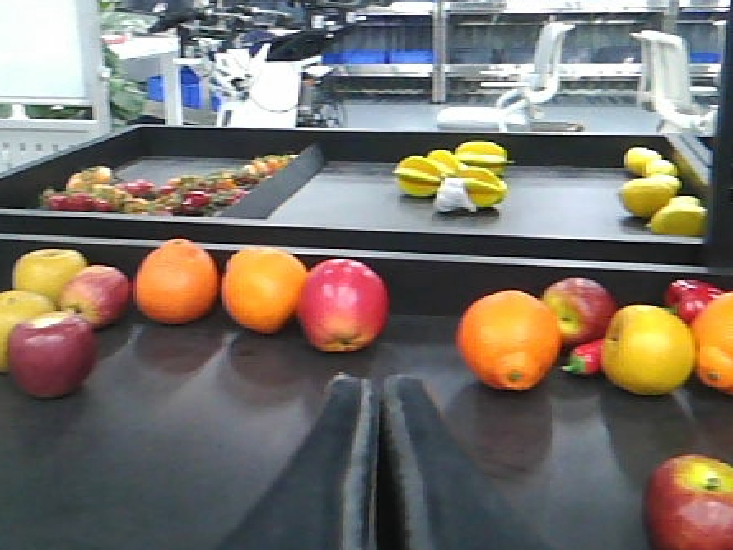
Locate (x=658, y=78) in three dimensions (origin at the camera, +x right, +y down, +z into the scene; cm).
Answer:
(108.7, -73.6, 300.9)

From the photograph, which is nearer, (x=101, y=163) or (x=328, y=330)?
(x=328, y=330)

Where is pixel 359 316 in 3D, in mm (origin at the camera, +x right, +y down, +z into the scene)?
(-7, 43, 832)

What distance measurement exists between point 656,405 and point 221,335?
461 millimetres

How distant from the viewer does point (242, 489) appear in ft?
2.091

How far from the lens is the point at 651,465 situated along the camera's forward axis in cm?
65.8

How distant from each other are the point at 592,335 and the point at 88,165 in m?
1.164

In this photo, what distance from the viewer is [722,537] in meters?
0.481

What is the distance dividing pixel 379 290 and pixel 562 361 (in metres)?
0.201

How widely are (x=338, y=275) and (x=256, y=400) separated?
155mm

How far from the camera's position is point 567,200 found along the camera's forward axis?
1.452m

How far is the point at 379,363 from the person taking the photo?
33.29 inches

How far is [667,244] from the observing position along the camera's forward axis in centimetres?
98.4

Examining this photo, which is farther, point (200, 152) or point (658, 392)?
point (200, 152)

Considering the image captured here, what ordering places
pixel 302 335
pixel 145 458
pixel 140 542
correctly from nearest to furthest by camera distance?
pixel 140 542, pixel 145 458, pixel 302 335

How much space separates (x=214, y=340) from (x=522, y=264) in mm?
355

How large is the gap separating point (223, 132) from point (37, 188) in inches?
19.21

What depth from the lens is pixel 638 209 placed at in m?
1.315

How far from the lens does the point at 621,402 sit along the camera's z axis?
2.483 ft

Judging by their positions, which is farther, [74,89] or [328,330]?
[74,89]

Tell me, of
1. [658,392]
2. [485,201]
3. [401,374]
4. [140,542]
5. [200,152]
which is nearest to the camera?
[140,542]

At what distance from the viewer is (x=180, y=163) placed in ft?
5.901

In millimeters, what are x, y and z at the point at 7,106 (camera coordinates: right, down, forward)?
(-812, -383, 1848)
